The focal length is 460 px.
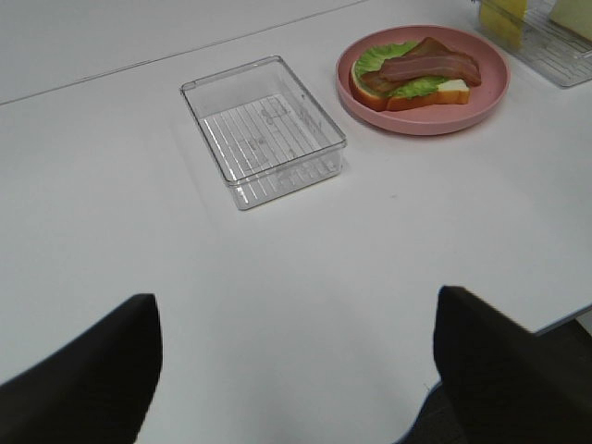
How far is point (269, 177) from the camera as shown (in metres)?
0.46

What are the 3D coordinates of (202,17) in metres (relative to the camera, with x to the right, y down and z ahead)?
(-0.154, -0.308, 0.766)

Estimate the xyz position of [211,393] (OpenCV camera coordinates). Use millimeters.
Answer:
(-64, 148, 355)

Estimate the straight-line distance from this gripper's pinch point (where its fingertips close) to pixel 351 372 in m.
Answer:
0.26

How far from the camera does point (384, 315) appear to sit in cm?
38.7

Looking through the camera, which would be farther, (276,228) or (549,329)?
(276,228)

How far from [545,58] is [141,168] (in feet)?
1.73

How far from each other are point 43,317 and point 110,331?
37.5 centimetres

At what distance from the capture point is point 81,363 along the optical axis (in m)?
0.08

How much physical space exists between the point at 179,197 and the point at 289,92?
7.74 inches

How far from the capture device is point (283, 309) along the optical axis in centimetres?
39.8

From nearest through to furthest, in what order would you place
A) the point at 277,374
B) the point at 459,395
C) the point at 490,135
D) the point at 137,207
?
the point at 459,395, the point at 277,374, the point at 137,207, the point at 490,135

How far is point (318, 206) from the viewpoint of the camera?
0.47m

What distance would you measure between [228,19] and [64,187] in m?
0.40

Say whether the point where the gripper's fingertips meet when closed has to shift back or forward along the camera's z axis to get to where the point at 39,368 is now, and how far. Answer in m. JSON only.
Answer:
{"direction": "back", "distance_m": 0.039}

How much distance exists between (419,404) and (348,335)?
0.07 meters

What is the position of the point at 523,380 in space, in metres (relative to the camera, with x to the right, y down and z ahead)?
(0.040, 0.031, 0.080)

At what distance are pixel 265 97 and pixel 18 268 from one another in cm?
34.5

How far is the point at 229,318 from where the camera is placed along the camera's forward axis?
397 millimetres

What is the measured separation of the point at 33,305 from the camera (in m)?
0.42

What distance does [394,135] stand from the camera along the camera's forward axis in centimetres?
53.9

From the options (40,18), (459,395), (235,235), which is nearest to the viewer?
(459,395)

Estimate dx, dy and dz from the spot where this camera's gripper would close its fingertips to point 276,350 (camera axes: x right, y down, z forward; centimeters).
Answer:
(-1.5, 9.0, 25.4)

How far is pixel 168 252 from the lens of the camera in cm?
45.0

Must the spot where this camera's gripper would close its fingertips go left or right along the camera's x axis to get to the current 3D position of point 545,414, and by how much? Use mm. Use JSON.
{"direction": "right", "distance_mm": 40}

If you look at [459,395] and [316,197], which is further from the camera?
[316,197]
